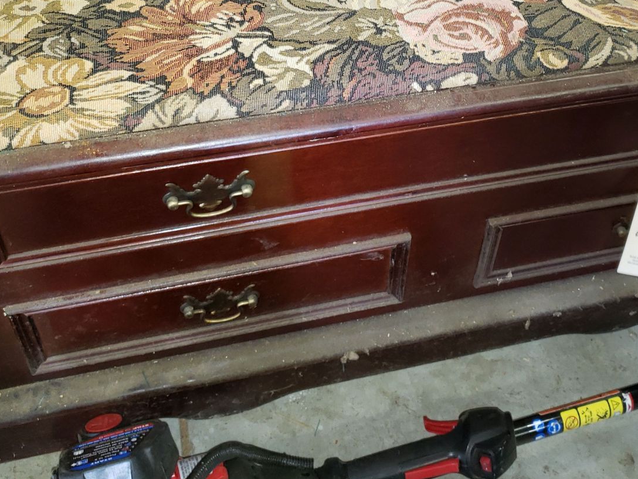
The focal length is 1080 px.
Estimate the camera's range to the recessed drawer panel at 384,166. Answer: 35.8 in
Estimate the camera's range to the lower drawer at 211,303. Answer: 38.3 in
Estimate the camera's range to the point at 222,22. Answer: 34.7 in
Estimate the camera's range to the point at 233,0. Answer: 35.5 in
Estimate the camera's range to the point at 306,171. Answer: 35.1 in
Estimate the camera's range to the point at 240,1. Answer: 35.5 in
